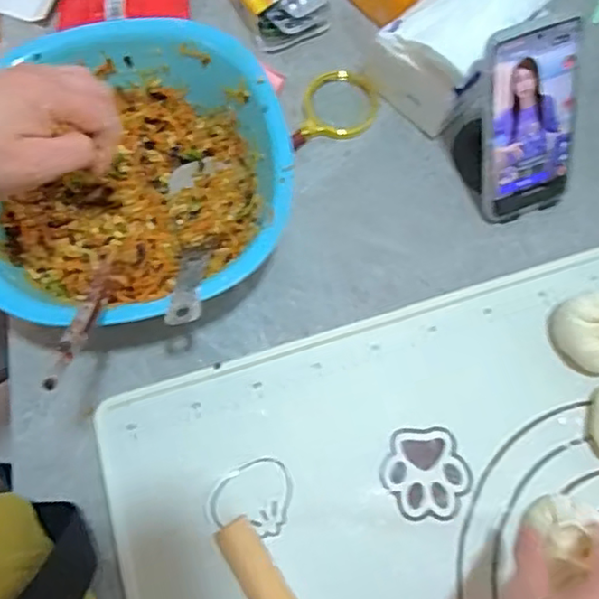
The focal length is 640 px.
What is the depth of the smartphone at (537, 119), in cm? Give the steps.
Edge pixels: (531, 28), (519, 217)
Real span across the view ≈ 15.3 cm
Span in the image = √((531 - 519)² + (217 - 28)²) = 189 px
Distance = focal length · real span / span in the image = 640 · 15.3 / 189 = 51.8 cm
